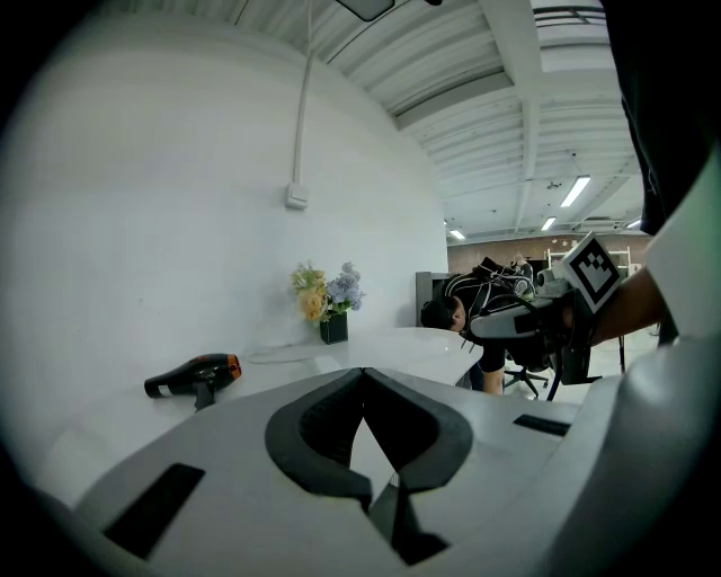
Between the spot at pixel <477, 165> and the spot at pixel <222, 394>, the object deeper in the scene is the spot at pixel <477, 165>.
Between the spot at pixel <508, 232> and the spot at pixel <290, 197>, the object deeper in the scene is the spot at pixel <508, 232>.
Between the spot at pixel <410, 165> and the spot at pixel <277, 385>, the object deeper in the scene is the spot at pixel <410, 165>.
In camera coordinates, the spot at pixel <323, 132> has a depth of 29 inches.
